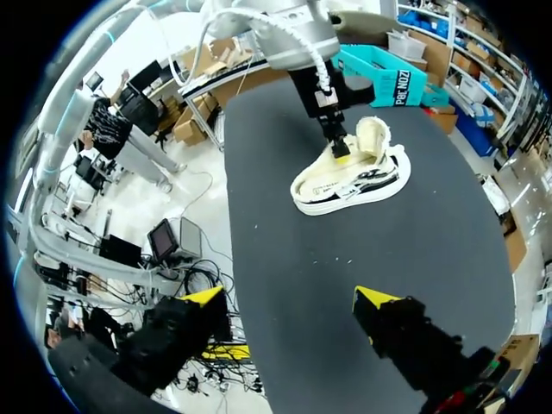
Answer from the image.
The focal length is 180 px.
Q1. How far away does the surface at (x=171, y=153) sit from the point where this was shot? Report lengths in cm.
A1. About 186.1 cm.

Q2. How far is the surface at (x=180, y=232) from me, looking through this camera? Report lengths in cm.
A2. About 94.9 cm.

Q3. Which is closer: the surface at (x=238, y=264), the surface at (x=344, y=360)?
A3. The surface at (x=344, y=360).

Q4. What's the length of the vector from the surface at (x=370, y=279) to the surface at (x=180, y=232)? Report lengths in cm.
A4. About 103.3 cm.

